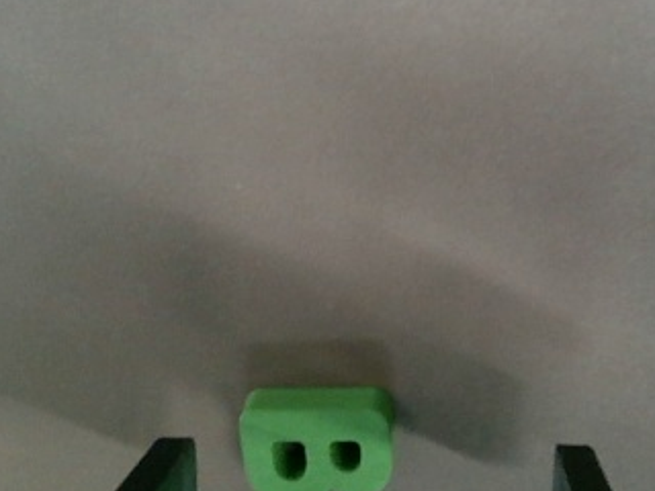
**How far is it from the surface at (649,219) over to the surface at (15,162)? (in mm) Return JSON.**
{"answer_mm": 124}

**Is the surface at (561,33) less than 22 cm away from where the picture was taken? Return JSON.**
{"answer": true}

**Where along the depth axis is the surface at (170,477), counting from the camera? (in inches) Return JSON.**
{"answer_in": 6.0}

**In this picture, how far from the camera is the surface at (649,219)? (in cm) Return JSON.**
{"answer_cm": 14.6}

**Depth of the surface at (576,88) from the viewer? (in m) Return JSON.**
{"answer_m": 0.139}

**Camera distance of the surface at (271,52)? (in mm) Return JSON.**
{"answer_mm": 146}

